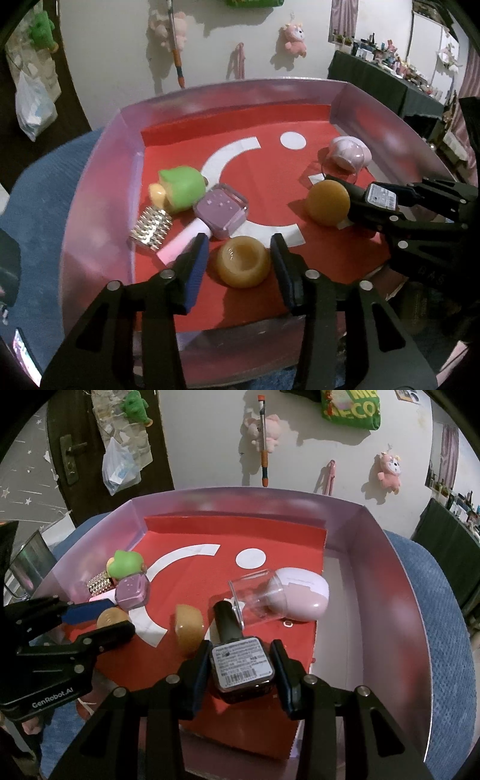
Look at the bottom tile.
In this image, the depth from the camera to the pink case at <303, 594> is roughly 5 inches.
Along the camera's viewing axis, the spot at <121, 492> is 28 inches out.
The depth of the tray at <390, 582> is 4 inches.
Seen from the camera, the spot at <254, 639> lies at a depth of 4 inches.
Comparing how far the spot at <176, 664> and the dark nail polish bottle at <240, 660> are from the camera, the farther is the spot at <176, 664>.
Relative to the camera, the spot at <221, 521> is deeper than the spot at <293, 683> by 5 inches.
